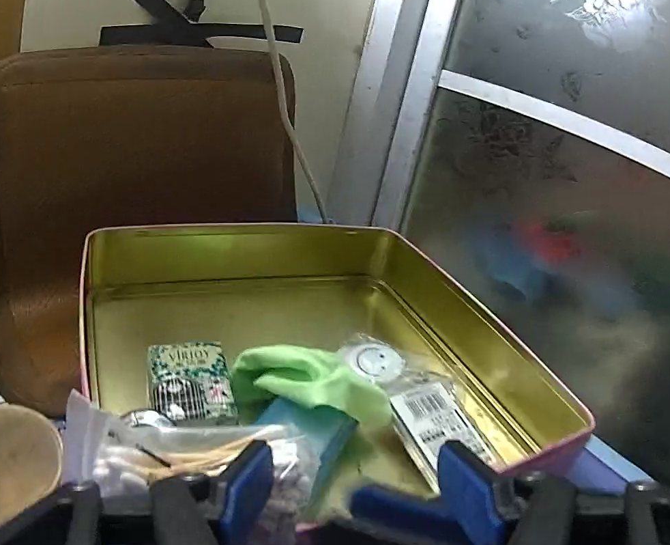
camera distance: the point at (665, 35) less than the point at (32, 436)? Write 1 for yes and 0 for no. -> 0
How much is the distance from the open pink biscuit tin at (488, 343) to the green cloth at (311, 384)? Answer in mm. Tell me briefly. -> About 157 millimetres, straight-line.
Is the separation between the green cloth at (311, 384) and the camera under 600 millimetres? Write 1 for yes and 0 for no. -> 1
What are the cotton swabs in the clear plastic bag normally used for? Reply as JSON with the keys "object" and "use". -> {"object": "cotton swabs", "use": "cleaning small areas or applying liquids and creams"}
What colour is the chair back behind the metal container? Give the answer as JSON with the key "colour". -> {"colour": "brown"}
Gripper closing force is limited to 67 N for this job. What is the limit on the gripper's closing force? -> 67 N
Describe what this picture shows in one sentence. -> A rectangular metal container holding a few small items sits in front of a brown chair and a frosted glass panel, with blue and black gripper fingers along the bottom edge.
